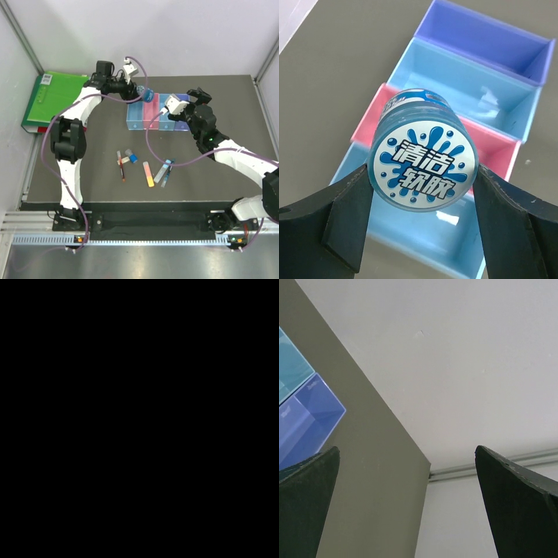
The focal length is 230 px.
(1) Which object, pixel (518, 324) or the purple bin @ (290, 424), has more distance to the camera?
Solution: pixel (518, 324)
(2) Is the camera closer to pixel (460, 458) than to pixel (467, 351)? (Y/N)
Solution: N
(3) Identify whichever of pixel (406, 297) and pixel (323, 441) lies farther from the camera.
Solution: pixel (406, 297)
